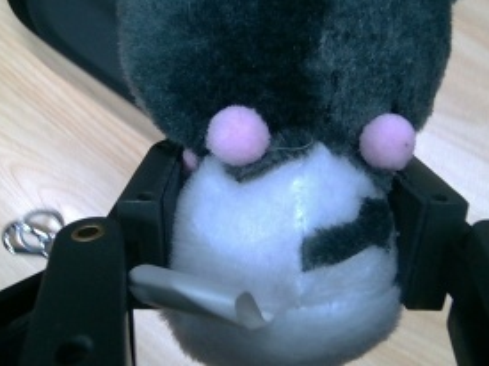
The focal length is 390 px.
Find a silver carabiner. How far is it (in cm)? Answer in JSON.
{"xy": [31, 233], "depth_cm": 28.6}
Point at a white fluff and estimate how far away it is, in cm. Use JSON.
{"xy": [244, 221], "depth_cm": 7.6}
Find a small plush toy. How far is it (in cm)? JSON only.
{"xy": [283, 32], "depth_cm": 7.1}
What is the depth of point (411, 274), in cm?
7.9
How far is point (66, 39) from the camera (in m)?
0.31
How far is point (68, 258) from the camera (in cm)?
6.4
